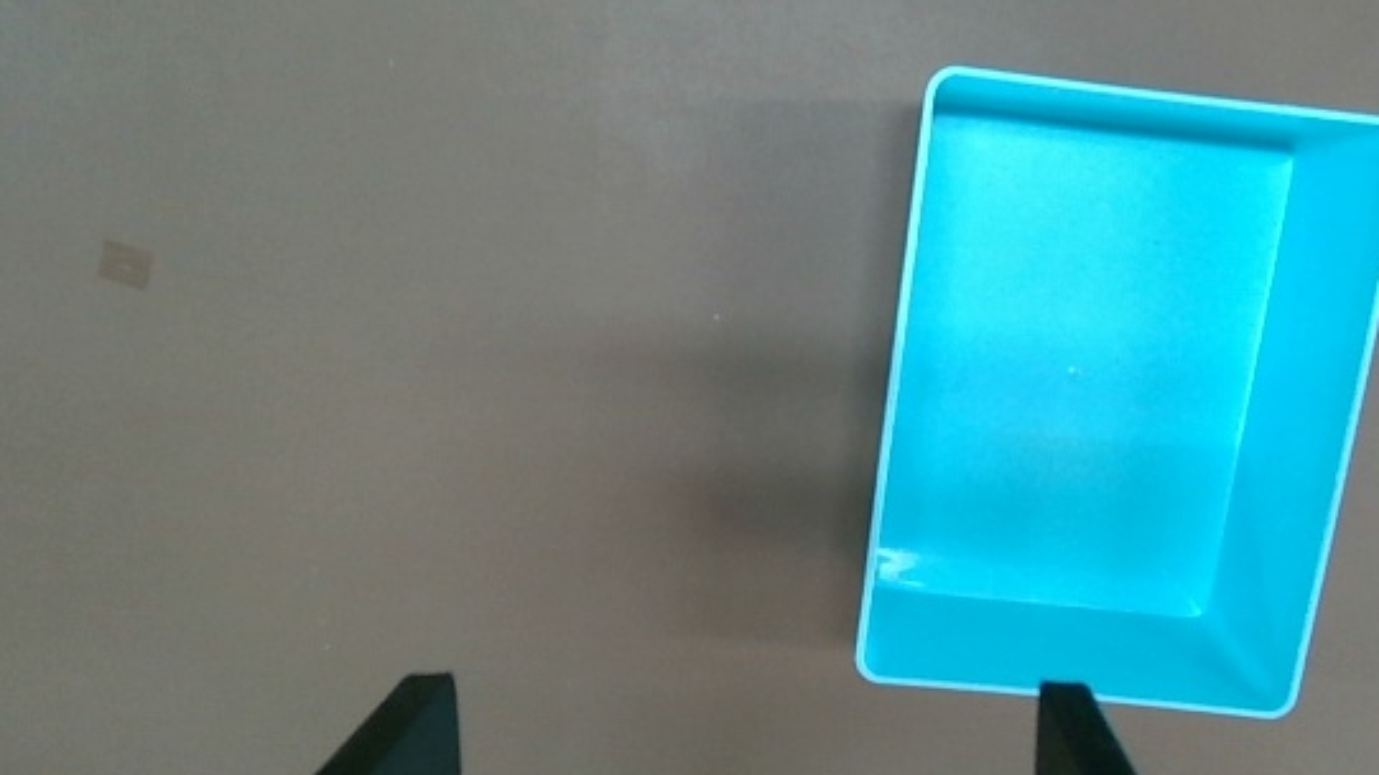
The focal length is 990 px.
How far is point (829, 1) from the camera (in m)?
0.557
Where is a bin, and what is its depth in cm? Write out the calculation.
Position in the image: (1326, 396)
Edge pixels: (892, 370), (1355, 427)
Apparent size = sqrt((1355 - 892)^2 + (427 - 370)^2) = 466 px
Real size: about 25.0 cm
Depth = focal length * real size / apparent size = 990 * 25.0 / 466 = 53.1 cm
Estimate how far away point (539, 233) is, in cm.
58.0
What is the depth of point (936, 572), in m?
0.617
